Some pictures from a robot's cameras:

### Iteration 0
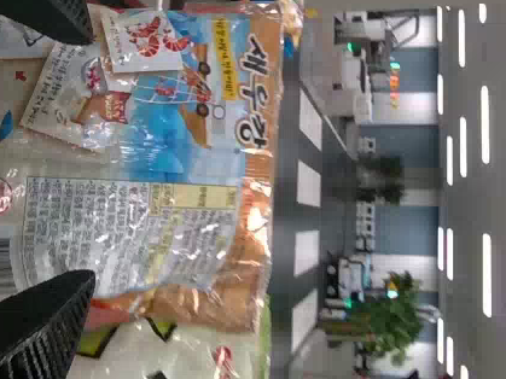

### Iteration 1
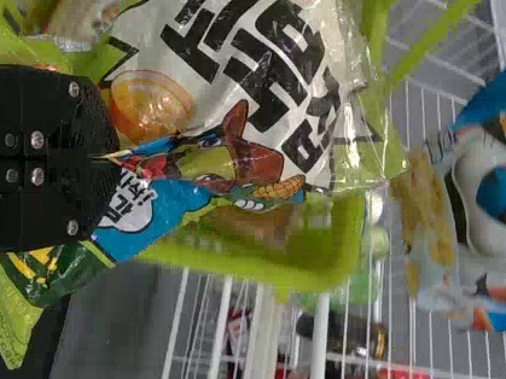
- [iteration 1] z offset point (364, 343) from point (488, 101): 23.5 centimetres.
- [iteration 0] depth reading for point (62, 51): 19.1 centimetres.
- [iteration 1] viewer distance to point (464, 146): 43.0 centimetres.
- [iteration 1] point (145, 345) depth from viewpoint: 87.9 centimetres.
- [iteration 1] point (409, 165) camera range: 48.2 centimetres.
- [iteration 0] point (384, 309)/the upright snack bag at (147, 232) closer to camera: The upright snack bag at (147, 232).
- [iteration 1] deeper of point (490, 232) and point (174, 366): Point (174, 366).
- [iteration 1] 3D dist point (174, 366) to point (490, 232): 67.6 centimetres.
